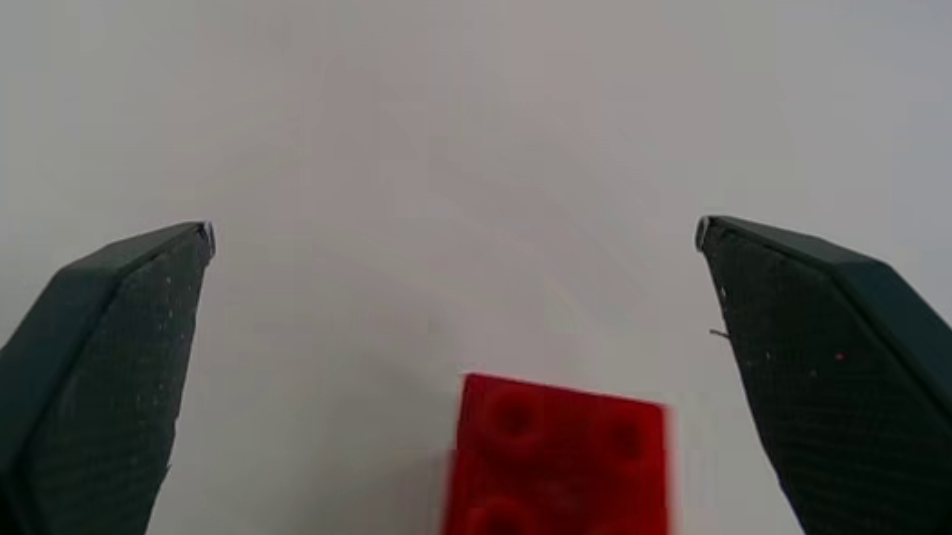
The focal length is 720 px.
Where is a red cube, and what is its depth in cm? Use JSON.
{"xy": [555, 494], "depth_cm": 10.1}
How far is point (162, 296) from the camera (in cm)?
8.6
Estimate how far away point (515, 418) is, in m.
0.11
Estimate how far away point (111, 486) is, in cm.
6.9
